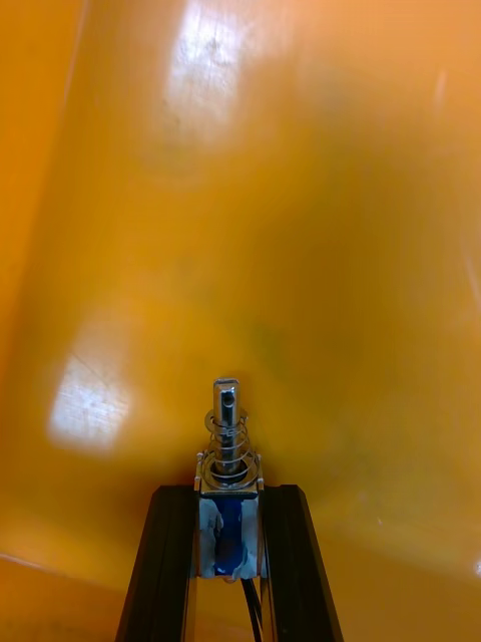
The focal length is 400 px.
> Estimate depth: the point at [52, 315]. Give it in cm. Roughly is fine. Number only.
9
> How far is the point at [411, 327] from me, looking through this camera? Give it in cm. Roughly is fine. Number only.
8
> What depth does the camera see the point at [171, 397] at? Give it in cm. Roughly is fine. Number only.
9
> Next, the distance between the point at [284, 191] and the point at [171, 397]. Give it in cm. Roughly is fine. Number only.
5
> Which is further into the scene, the point at [158, 229] or the point at [83, 436]?
point at [83, 436]
> What's the range from the camera to the point at [284, 191]? Give it in cm. Roughly is fine. Number only.
7
> Checking: how far is the point at [411, 327] from the point at [52, 315]? Give it in cm. Roughly is fine. Number only.
8
